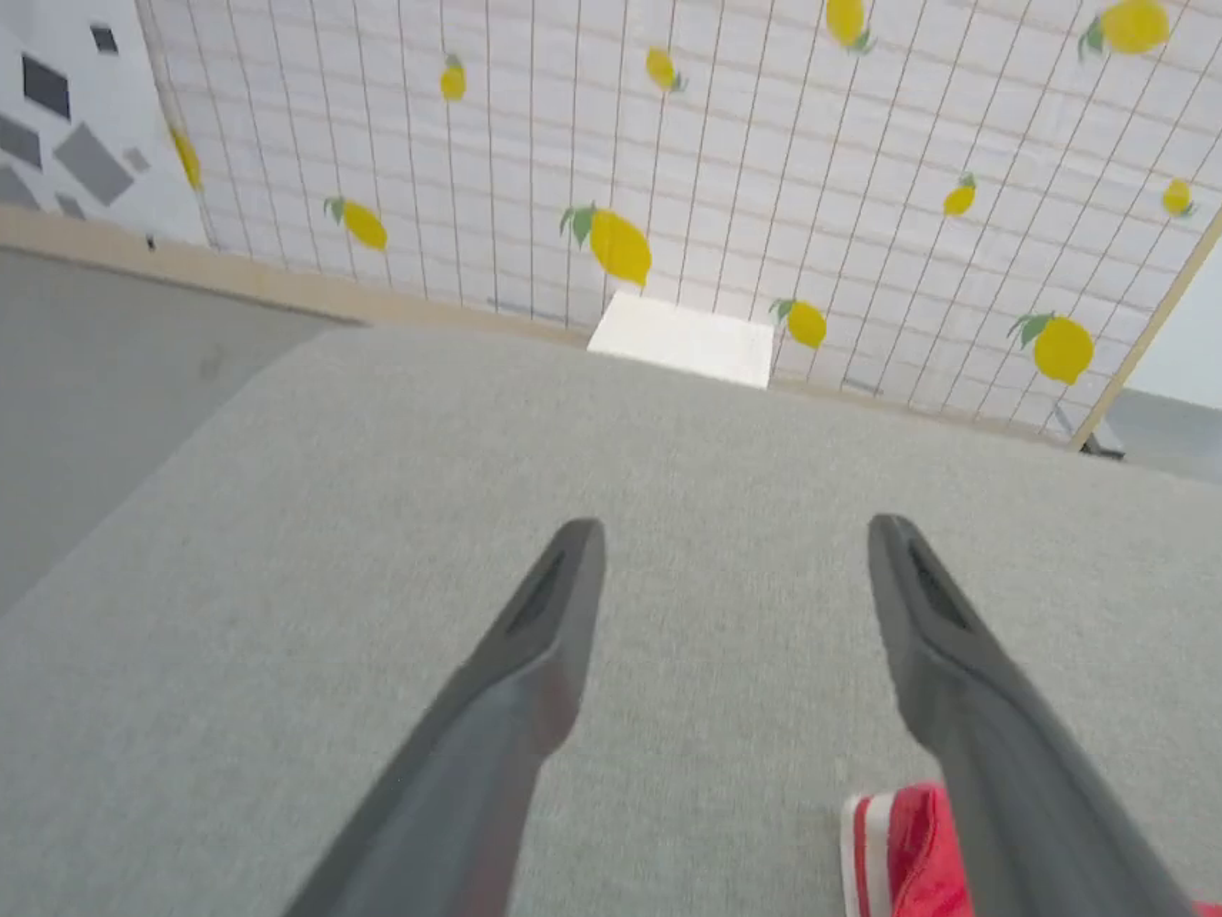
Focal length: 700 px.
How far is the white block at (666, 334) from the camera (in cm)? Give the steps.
Actual size ≈ 21.8 cm
Edges: (600, 320), (769, 356)
Apparent size = √((769 - 600)² + (356 - 320)²) = 173 px
Depth = focal length · actual size / apparent size = 700 · 21.8 / 173 = 88.2 cm
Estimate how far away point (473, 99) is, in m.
0.794
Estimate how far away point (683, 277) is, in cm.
91.3
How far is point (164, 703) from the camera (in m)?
0.238
